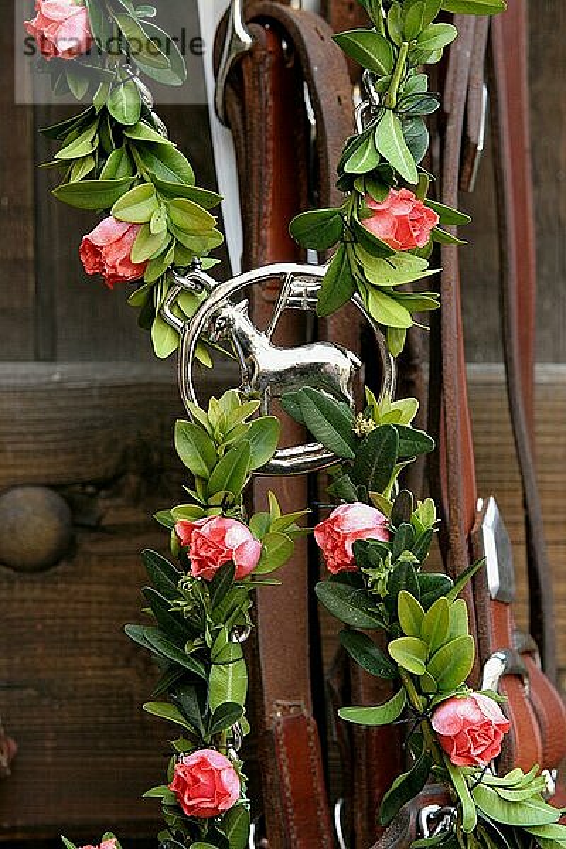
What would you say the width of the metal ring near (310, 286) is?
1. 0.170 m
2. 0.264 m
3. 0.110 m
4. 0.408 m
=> 3.
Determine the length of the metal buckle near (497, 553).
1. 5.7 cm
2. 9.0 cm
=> 1.
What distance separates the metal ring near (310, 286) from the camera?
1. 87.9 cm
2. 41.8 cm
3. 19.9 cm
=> 1.
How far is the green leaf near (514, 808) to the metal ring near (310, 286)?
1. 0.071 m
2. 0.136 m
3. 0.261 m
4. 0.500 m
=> 3.
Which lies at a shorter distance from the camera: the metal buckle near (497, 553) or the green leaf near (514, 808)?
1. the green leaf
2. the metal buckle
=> 1.
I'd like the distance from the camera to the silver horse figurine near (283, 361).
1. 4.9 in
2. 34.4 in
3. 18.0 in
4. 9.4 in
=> 2.
